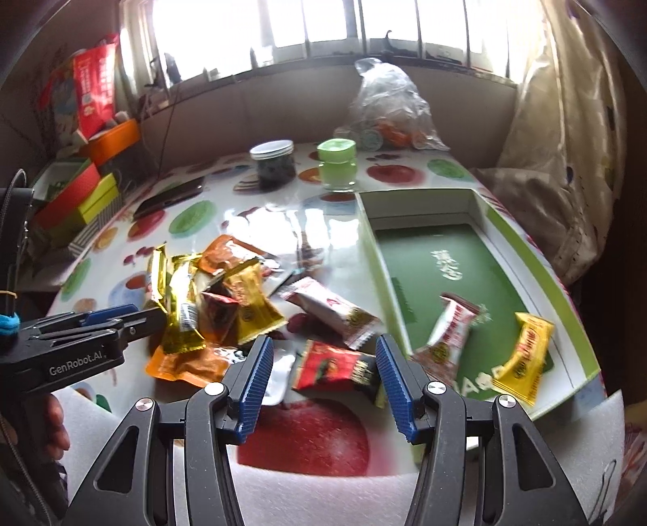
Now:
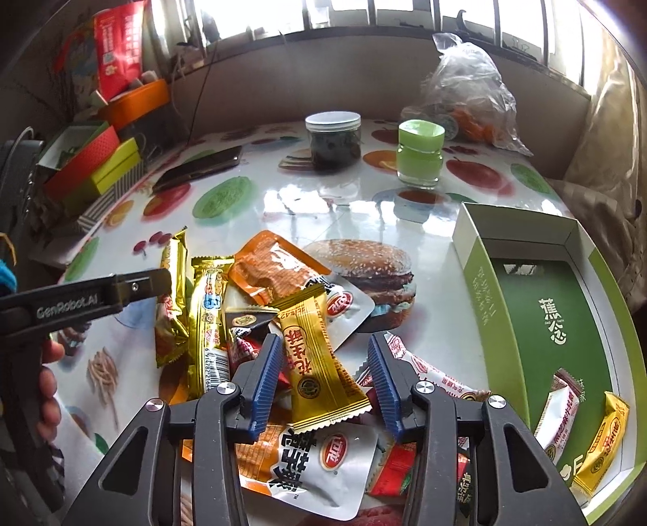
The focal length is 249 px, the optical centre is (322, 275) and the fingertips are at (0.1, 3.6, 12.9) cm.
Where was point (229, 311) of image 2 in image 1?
[199, 287]
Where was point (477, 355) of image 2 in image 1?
[370, 290]
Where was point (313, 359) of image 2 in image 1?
[249, 296]
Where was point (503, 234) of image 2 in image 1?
[399, 211]
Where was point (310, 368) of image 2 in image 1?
[247, 301]
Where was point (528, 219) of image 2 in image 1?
[419, 196]
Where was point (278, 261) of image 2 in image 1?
[231, 251]
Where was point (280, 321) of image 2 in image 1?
[229, 279]
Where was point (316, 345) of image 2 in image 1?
[250, 288]
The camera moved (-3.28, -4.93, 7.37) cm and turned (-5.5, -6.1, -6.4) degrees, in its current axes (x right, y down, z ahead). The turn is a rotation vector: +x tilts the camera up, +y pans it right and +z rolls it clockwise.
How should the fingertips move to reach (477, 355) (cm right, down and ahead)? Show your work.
Same point in image 1: (370, 290)
Lens distortion: too large to triangulate
Depth ≈ 12.5 cm
Right of the camera ≈ 9.4 cm
Down from the camera ≈ 4.8 cm
From the fingertips = (right, down, depth) - fingertips = (9.4, 4.8, 12.5) - (0.1, 3.6, 12.9) = (9.3, 1.2, -0.4) cm
Would closing now pinch that exact spot? no
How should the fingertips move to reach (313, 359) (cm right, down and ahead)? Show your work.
Same point in image 1: (249, 296)
Lens distortion: small
Corrected for the turn = (249, 296) rotated by (5.5, 6.1, 6.4) degrees = (277, 265)
Parallax in y = 265 - 359 = -94 px
Pixels from centre = 265 - 275 = -10 px
Depth = (focal length × move down - pixels from centre × move ahead) / parallax = (249 × (-4.93) - (-10) × 7.37) / (-94) = (-1227.57 - (-73.7)) / (-94) = -1153.87 / (-94) = 12.3 cm
Right of the camera ≈ -0.5 cm
Down from the camera ≈ 4.3 cm
From the fingertips = (right, down, depth) - fingertips = (-0.5, 4.3, 12.3) - (0.1, 3.6, 12.9) = (-0.6, 0.7, -0.6) cm
Would closing now pinch that exact spot? yes
